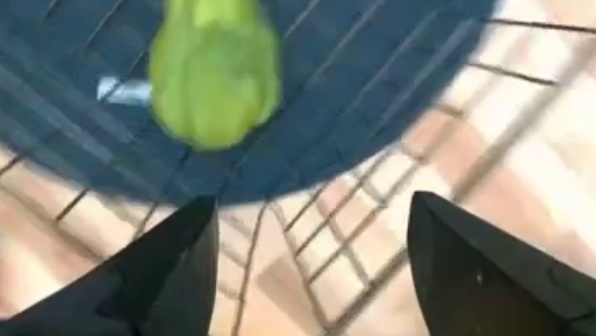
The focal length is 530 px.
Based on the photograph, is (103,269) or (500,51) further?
(500,51)

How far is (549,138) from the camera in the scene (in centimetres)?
35.0

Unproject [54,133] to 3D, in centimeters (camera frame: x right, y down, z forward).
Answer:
(-14.6, -2.1, 30.8)

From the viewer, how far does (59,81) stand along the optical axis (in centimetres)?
30.1

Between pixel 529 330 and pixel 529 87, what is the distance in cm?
30.4

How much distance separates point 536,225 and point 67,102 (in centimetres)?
30.9

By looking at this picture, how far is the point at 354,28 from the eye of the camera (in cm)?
31.4

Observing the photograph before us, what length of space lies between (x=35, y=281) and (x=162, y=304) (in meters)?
0.31

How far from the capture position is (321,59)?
316 mm

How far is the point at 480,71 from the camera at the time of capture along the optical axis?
0.33 metres

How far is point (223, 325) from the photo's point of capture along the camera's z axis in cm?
35.6

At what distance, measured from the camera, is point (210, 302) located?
0.307 ft

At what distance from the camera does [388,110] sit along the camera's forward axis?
33.0cm

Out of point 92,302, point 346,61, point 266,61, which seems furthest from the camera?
point 346,61

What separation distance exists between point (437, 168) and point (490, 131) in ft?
0.13

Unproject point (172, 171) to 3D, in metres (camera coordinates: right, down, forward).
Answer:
(-0.077, 0.002, 0.324)

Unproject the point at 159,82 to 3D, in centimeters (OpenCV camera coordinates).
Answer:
(-7.0, -4.3, 26.2)

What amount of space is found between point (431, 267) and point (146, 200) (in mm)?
260

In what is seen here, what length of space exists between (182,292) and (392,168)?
0.912 feet

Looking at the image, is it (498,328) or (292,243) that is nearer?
(498,328)

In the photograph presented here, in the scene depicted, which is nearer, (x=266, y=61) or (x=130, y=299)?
(x=130, y=299)

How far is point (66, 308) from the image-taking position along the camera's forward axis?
6.1 cm

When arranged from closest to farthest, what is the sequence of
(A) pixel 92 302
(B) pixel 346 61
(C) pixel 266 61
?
(A) pixel 92 302 < (C) pixel 266 61 < (B) pixel 346 61
